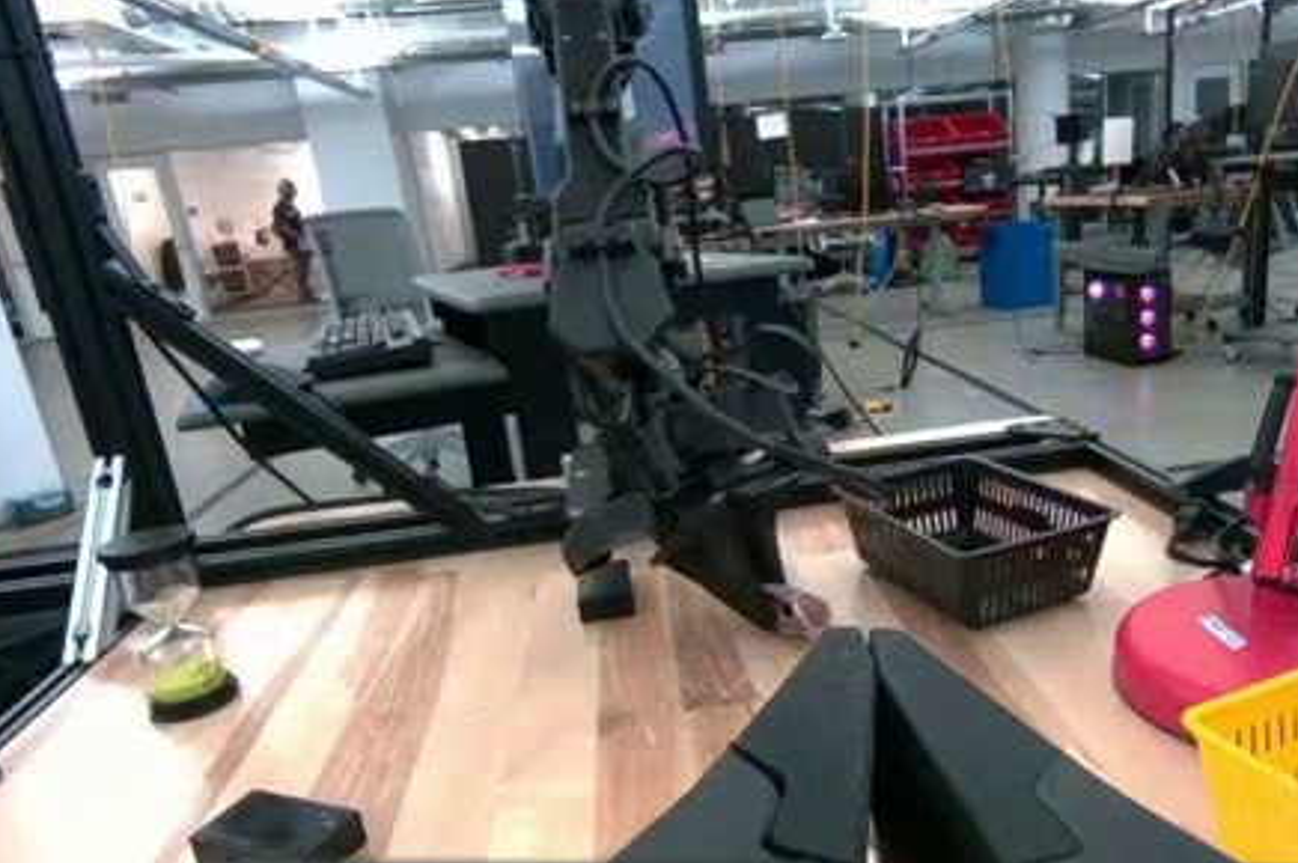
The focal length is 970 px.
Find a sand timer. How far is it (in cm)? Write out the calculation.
Position in the image: (150, 557)
Endpoints: (141, 530), (202, 713)
Apparent size = sqrt((202 - 141)^2 + (713 - 530)^2) = 193 px
Actual size ≈ 10.6 cm
Distance from the camera = focal length * actual size / apparent size = 970 * 10.6 / 193 = 53.3 cm
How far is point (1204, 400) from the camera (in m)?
3.932
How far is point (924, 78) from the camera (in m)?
4.489
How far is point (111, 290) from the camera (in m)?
0.658
